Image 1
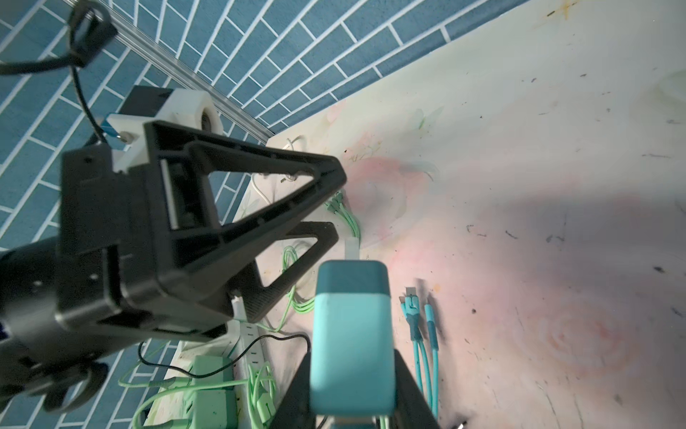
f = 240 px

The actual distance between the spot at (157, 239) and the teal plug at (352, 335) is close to 6.9cm.
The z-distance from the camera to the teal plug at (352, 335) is 7.5cm.
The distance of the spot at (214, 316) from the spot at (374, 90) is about 38.9cm.
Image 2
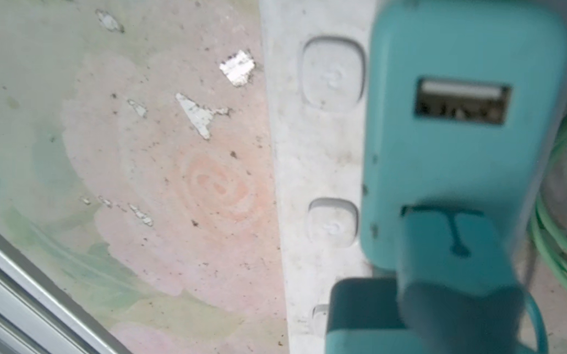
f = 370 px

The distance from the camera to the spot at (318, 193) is 10.9cm.
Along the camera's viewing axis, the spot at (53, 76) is 15.9cm out.
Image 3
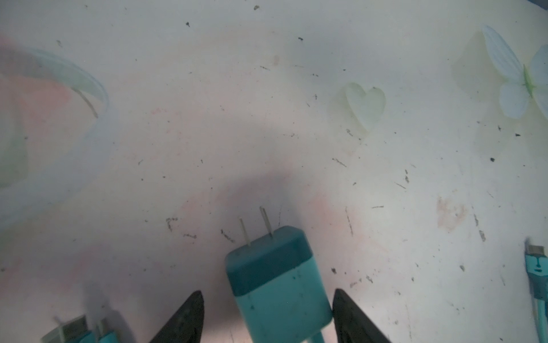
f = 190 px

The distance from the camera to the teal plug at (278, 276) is 8.7cm.
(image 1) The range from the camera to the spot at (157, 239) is 7.7cm.
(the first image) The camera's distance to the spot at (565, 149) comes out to 17.8cm.
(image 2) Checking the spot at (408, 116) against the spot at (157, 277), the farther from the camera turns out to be the spot at (157, 277).
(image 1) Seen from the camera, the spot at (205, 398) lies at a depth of 25.7cm.
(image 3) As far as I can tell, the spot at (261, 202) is 11.6cm from the camera.
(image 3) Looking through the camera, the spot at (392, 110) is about 14.5cm away.
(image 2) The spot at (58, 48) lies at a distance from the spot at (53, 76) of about 1.1cm.
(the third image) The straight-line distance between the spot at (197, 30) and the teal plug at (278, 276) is 14.1cm.
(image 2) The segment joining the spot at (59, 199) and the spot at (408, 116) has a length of 16.8cm.
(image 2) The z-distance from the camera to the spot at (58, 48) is 15.3cm.
